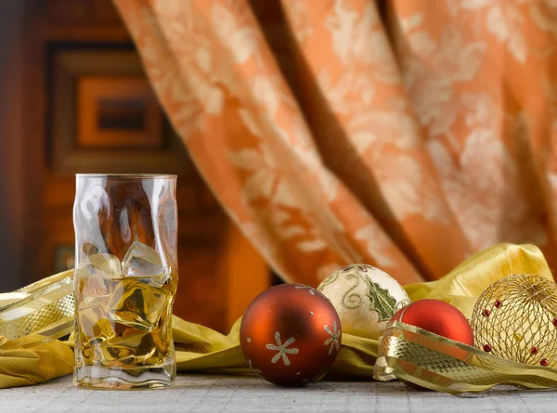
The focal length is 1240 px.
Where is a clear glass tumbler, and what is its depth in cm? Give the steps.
Position in the image: (125, 279)
Opposite edges: (123, 387), (125, 175)
Span in pixels = √((125 − 123)² + (387 − 175)²) = 212 px
Actual span ≈ 14.4 cm
Distance = focal length × actual span / span in pixels = 1240 × 14.4 / 212 = 84.2 cm
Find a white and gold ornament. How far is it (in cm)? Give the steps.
Position in the image: (364, 298)
Opposite edges: (325, 279), (394, 313)
Span in pixels = √((394 − 325)² + (313 − 279)²) = 77 px
Actual span ≈ 5.7 cm
Distance = focal length × actual span / span in pixels = 1240 × 5.7 / 77 = 91.8 cm
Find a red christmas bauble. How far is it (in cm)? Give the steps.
Position in the image: (291, 335)
Opposite edges: (278, 384), (303, 285)
Span in pixels = √((303 − 278)² + (384 − 285)²) = 102 px
Actual span ≈ 7.0 cm
Distance = focal length × actual span / span in pixels = 1240 × 7.0 / 102 = 85.1 cm
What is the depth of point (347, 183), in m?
1.37
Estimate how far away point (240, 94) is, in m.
1.35
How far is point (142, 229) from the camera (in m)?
0.84
